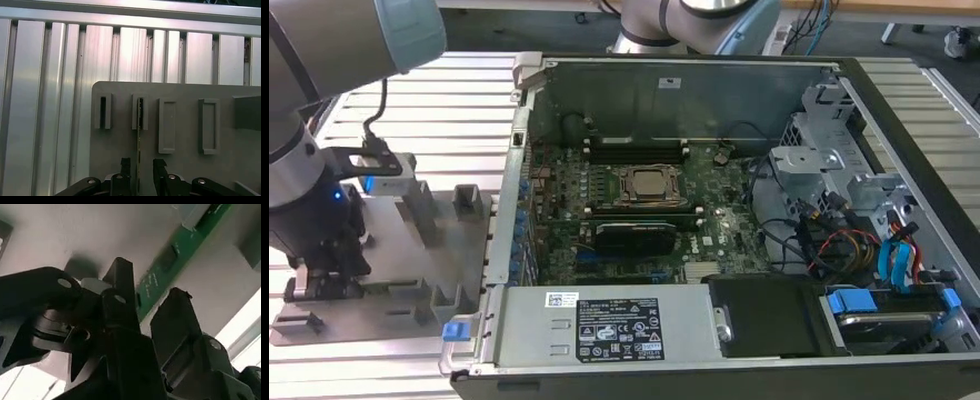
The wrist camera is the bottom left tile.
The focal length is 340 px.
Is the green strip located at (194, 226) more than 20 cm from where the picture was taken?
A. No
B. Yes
A
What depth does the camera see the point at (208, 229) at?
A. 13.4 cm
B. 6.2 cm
A
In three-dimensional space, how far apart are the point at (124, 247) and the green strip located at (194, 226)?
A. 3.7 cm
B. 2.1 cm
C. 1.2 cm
A
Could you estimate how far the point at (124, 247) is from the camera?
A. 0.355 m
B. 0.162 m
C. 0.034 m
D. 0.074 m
B
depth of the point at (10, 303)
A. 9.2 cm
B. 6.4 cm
A
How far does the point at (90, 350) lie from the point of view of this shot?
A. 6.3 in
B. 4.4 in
B
